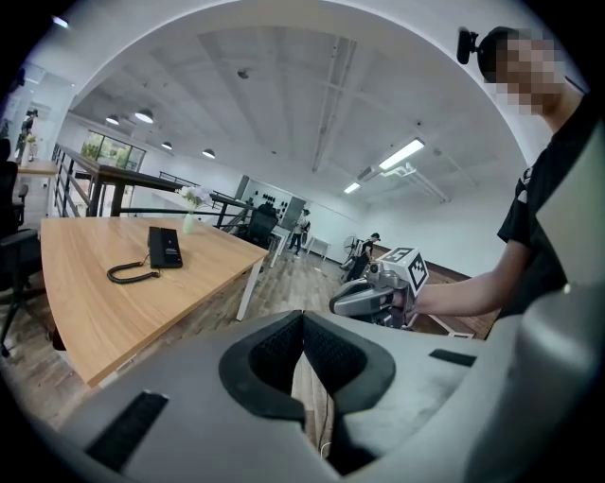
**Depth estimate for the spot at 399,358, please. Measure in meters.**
0.04 meters

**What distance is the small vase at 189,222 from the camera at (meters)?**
0.75 meters

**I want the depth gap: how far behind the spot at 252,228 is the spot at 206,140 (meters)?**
2.14 meters

